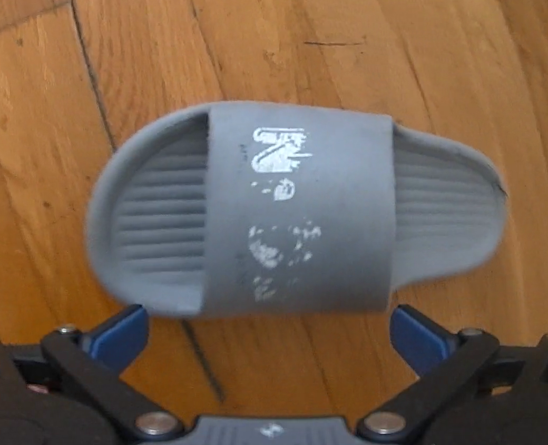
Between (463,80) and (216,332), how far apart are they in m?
0.179

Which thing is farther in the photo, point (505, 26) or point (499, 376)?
point (505, 26)

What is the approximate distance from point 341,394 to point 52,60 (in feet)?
0.647

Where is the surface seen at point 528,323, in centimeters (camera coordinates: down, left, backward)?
(6.8, -16.8, -21.5)

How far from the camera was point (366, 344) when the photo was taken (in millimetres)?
178

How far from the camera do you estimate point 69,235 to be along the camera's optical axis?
0.140m

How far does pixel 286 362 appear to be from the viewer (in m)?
0.167

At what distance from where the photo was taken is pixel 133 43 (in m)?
0.140

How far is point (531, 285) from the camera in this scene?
214 millimetres

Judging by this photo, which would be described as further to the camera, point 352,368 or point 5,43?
point 352,368

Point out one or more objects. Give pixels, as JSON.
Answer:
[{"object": "dark grey slide slipper", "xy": [297, 213]}]

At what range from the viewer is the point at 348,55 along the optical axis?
167 mm

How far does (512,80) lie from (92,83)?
0.229m

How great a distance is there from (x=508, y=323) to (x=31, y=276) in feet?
0.845

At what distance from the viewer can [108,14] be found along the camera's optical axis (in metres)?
0.135

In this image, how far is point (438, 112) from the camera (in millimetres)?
183

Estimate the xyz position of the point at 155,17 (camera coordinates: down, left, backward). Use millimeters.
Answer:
(-84, 49, -141)
